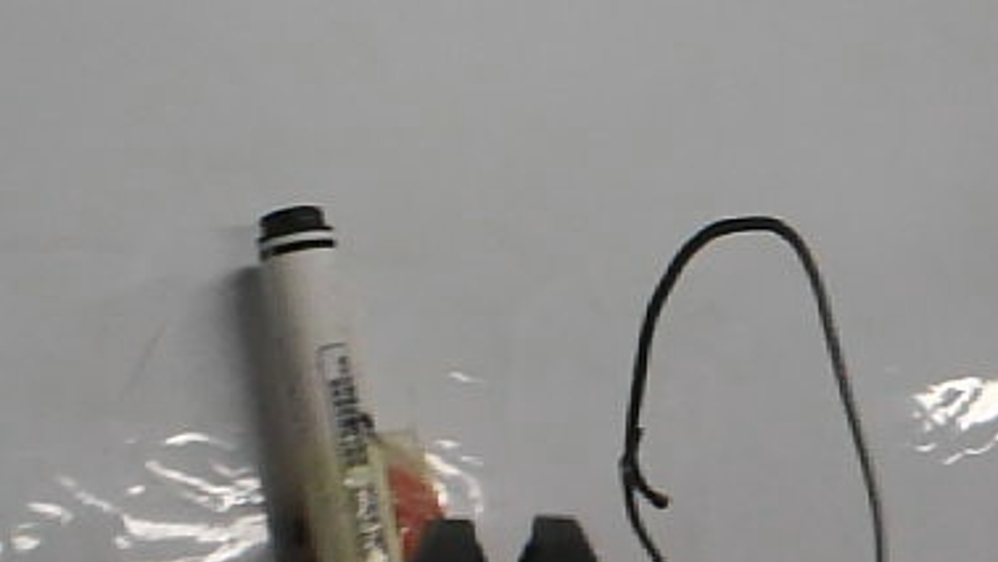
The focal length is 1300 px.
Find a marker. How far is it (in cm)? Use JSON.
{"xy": [336, 455], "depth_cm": 24.8}
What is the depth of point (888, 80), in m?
0.339
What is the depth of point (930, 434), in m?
0.326
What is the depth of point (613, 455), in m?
0.291
